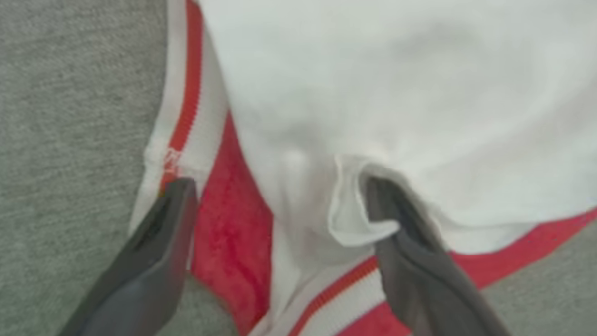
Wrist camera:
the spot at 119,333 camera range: 2.6 in
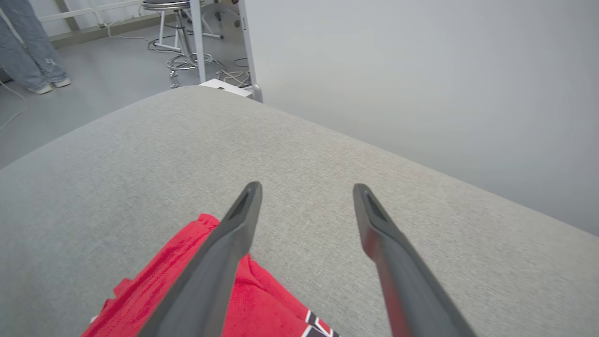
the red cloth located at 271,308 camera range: 7.8 in
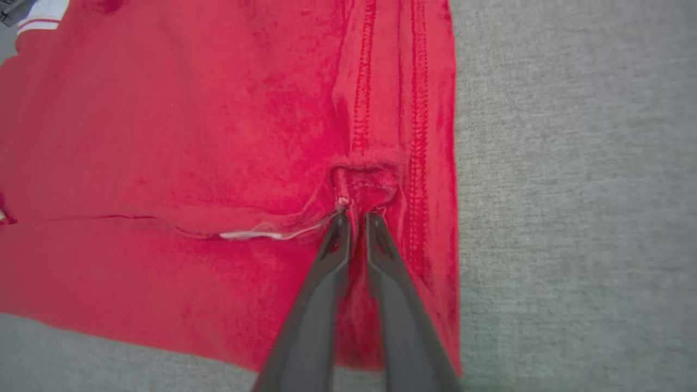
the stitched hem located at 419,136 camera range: 4.2 in
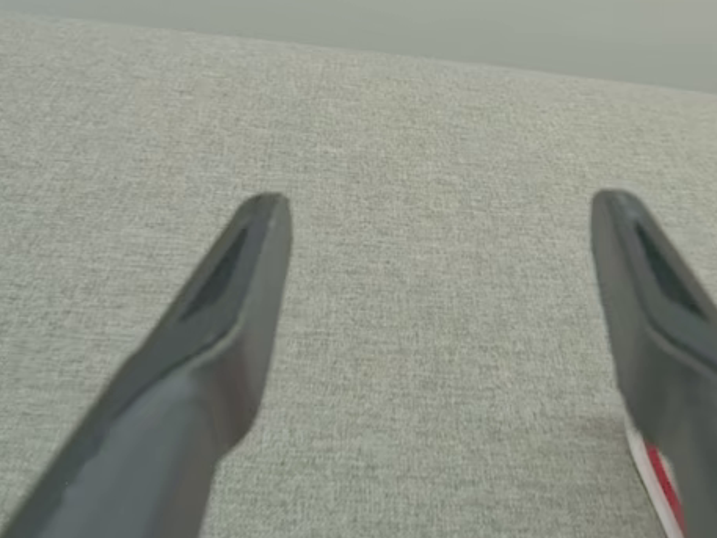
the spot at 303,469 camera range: 8.7 in
